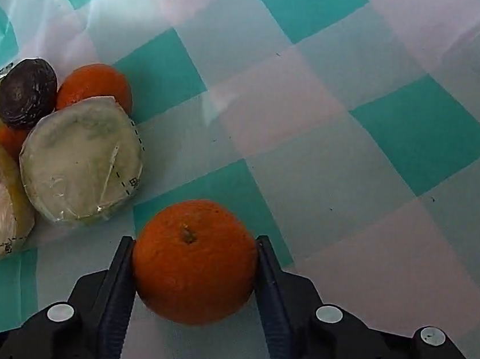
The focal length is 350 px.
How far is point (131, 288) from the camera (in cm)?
9.9
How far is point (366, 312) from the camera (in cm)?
10.1
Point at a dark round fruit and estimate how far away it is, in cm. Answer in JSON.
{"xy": [27, 91], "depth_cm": 16.7}
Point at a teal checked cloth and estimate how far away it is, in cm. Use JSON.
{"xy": [378, 30], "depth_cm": 16.9}
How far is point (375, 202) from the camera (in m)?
0.12
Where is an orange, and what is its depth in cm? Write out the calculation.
Position in the image: (192, 260)
Opposite edges: (132, 262), (256, 262)
Size in the image = 256 - 132 = 124 px
Physical size ≈ 3.6 cm
Distance = focal length · physical size / size in the image = 350 · 3.6 / 124 = 10.2 cm
